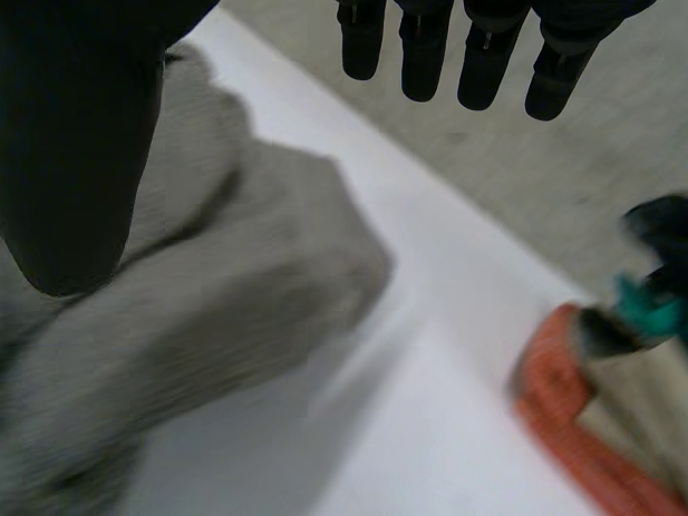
From the camera's point of view, is pixel (129,443) or pixel (525,489) farther away? Reply in plain English. -> It would be pixel (525,489).
What is the depth value of pixel (269,460)? Reply in plain English. -> That's 201 millimetres.
Which sits further from the lens, pixel (666,44) or pixel (540,486)? Reply in plain English. -> It would be pixel (666,44).
So how far away from us is pixel (439,312) in this picture? Reply in plain English. -> It's about 376 millimetres away.
Distance of pixel (614,252) from the lens? Reply in plain English. -> It's about 624 millimetres away.
Roughly how far is pixel (540,486) from pixel (614,252) in the actual scene? Reply in plain English. -> ~456 millimetres
Estimate, in the real 3D scene, the distance from pixel (129,443) to pixel (439,312). Reply in plain English. -> Straight line: 264 millimetres.
How far is it from pixel (666,44) over to pixel (525,489)? Reply in plain English. -> My estimate is 557 millimetres.
